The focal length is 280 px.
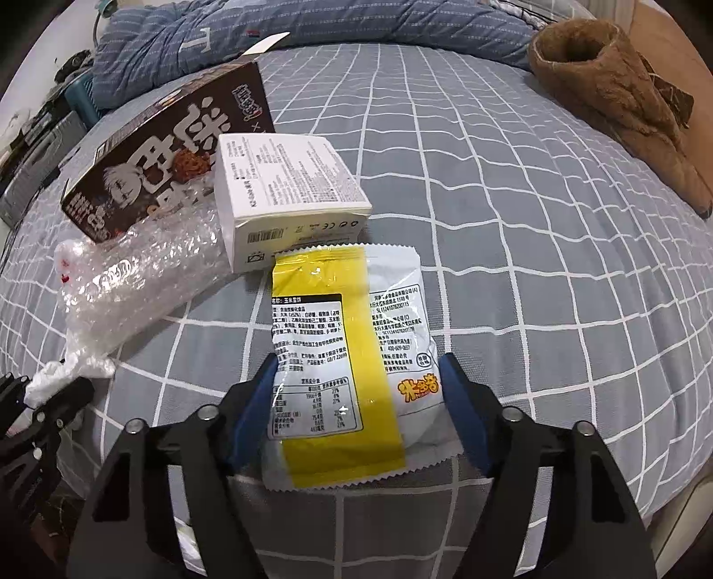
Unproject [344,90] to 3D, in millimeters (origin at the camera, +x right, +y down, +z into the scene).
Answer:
(-24, -267, 295)

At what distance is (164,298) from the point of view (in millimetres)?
124

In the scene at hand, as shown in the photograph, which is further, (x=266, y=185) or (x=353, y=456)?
(x=266, y=185)

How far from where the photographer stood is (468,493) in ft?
0.292

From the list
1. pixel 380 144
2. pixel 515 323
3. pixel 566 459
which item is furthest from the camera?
pixel 380 144

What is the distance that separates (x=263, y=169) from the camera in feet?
0.377

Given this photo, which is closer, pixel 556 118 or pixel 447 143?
pixel 447 143

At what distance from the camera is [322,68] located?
0.377m

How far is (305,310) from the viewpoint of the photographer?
0.111 meters

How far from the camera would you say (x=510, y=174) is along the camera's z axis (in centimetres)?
19.2

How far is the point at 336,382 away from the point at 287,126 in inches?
9.98

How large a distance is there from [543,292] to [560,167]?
0.168 meters

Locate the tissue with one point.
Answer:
(49, 379)

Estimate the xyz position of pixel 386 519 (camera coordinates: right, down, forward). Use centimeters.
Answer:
(1.0, 9.3, 8.3)

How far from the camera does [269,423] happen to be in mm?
91

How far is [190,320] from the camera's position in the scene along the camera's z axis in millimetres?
133

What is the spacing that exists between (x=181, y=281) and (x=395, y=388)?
4.87 inches

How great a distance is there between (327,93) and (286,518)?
1.340 feet
